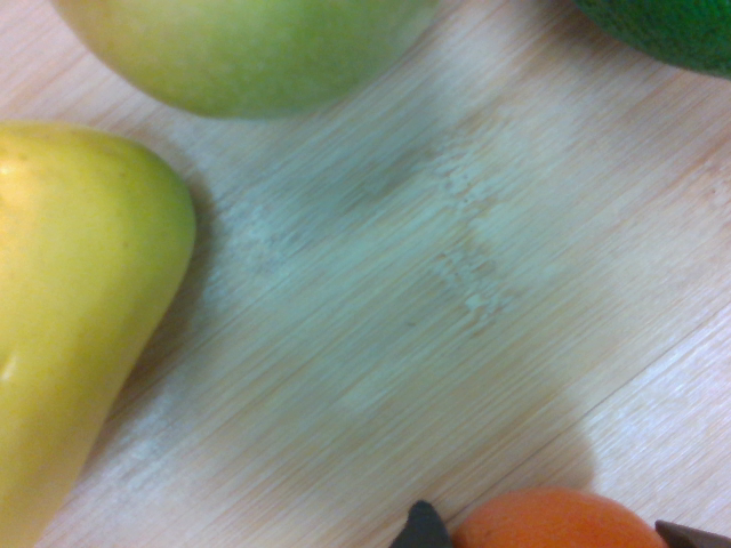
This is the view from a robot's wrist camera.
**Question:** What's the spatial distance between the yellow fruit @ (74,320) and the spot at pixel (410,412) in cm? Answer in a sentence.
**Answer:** The segment joining the yellow fruit @ (74,320) and the spot at pixel (410,412) has a length of 6.8 centimetres.

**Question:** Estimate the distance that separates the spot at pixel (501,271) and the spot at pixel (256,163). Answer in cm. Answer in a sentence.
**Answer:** The 3D distance between the spot at pixel (501,271) and the spot at pixel (256,163) comes to 5.4 centimetres.

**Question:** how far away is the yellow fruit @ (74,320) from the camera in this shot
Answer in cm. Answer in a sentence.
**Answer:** The z-distance from the camera to the yellow fruit @ (74,320) is 10.6 centimetres.

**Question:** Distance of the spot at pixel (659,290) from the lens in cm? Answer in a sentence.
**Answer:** The picture puts the spot at pixel (659,290) at a depth of 14.4 centimetres.

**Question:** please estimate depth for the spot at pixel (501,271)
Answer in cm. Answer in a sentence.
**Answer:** From the viewpoint of this photo, the spot at pixel (501,271) is 14.1 centimetres away.

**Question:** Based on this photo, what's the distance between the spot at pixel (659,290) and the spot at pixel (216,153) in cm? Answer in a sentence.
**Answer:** Taking depth into account, the spot at pixel (659,290) and the spot at pixel (216,153) are 9.4 centimetres apart.

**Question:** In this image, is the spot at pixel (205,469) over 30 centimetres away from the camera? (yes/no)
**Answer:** No.

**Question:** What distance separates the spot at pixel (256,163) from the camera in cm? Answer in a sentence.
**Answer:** The camera sees the spot at pixel (256,163) at a depth of 13.7 centimetres.

